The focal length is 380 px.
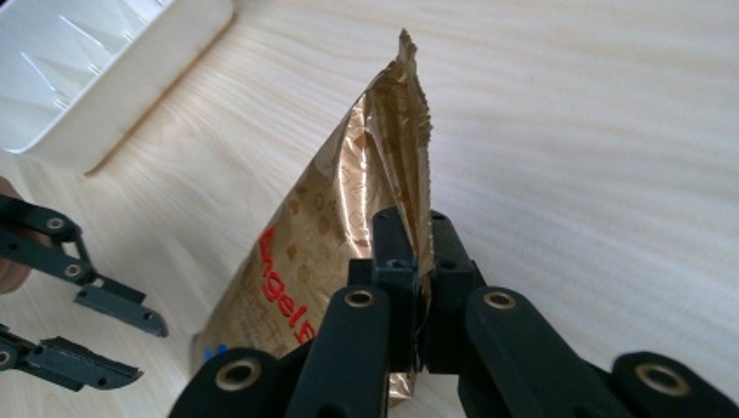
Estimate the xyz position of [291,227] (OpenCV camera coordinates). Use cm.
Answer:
(-2.7, 0.6, 13.2)

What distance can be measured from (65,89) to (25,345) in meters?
0.343

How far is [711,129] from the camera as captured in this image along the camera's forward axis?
0.528 ft

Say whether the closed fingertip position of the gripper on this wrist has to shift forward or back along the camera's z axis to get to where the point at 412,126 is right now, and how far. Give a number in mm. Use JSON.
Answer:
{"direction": "back", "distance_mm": 26}

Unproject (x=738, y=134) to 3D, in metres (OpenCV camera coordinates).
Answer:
(0.153, -0.031, 0.156)

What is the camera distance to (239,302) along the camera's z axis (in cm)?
16.7

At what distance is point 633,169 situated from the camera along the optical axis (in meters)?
0.166

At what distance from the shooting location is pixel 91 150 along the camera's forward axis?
322 mm

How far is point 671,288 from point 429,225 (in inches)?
4.75

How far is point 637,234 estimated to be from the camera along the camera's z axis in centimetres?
15.5

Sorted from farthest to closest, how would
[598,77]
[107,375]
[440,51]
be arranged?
[440,51], [598,77], [107,375]

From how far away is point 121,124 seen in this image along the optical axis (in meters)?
0.328

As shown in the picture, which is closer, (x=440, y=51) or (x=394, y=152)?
(x=394, y=152)

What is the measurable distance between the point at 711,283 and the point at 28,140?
0.504 metres

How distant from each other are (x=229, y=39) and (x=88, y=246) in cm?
21.6

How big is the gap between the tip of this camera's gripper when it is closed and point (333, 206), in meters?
0.021

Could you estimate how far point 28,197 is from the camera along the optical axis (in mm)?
367

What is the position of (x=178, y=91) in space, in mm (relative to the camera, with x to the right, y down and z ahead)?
(-174, -108, 345)

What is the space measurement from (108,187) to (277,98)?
0.170 metres

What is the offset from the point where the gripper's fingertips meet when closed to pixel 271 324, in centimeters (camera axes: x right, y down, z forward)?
(-4.6, 3.7, 3.0)

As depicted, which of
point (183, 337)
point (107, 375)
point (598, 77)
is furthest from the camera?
point (183, 337)

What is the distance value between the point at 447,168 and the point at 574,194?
0.062m

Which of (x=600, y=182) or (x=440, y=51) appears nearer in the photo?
(x=600, y=182)

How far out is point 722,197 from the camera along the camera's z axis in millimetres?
149

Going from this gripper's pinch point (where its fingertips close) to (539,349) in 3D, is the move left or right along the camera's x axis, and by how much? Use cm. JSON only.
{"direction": "right", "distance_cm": 1.7}

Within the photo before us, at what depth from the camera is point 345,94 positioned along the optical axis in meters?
0.257

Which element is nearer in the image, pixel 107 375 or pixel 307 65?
pixel 107 375
